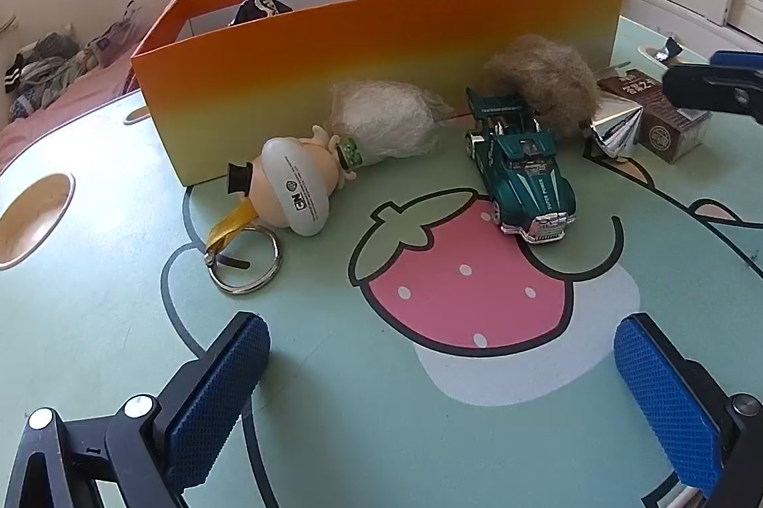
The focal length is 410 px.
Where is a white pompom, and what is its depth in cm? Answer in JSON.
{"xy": [386, 118], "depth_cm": 14.8}
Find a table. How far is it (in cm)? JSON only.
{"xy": [376, 455], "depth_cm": 9.0}
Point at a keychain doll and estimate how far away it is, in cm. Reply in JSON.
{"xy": [296, 188], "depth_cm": 12.6}
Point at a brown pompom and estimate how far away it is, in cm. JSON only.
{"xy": [543, 78], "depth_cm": 15.3}
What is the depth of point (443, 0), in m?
0.156
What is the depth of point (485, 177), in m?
0.160
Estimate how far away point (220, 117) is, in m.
0.152
